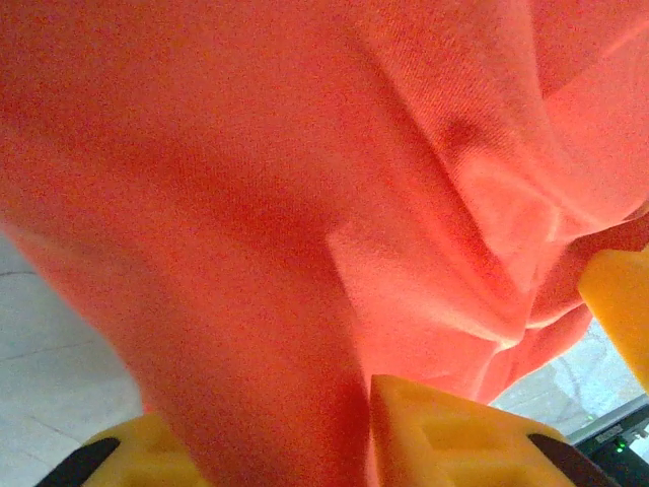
Prompt: Shift the hand to face the t-shirt seen at (254, 233): how much over and up or down?
Options: left: 1.3 cm, down: 4.1 cm | left: 1.3 cm, up: 4.1 cm
Response: left: 1.3 cm, up: 4.1 cm

